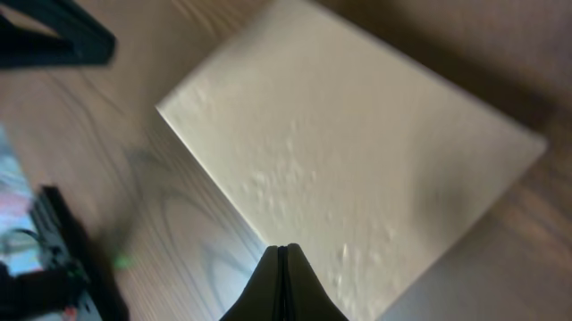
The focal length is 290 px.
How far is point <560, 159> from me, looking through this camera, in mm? The depth is 209 millimeters.
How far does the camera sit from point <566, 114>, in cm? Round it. Its depth is about 21 centimeters.
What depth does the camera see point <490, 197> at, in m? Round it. Close to 0.14 meters.
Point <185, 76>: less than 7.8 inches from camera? nope
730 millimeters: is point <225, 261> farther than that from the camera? nope
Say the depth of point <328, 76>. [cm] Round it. It's about 19 centimeters away.
